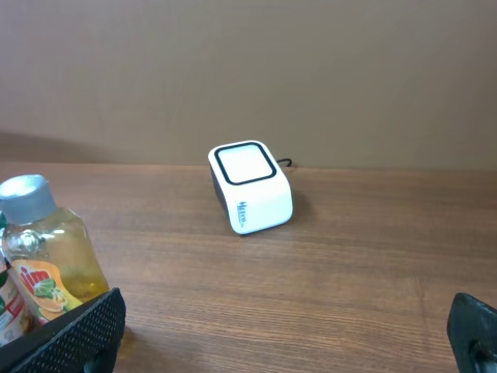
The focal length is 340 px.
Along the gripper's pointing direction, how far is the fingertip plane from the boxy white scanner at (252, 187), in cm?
It's 32.8 centimetres.

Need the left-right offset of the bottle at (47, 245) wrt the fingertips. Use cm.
Estimate: 17.5 centimetres to the left.

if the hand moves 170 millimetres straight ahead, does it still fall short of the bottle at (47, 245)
No.

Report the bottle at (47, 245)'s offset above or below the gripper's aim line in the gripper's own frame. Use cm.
The up/down offset of the bottle at (47, 245) from the tool axis, in the tool frame, is 6.9 centimetres down.

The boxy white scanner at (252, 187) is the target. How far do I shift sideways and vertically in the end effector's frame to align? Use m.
Go 0.047 metres to the left and 0.113 metres down.

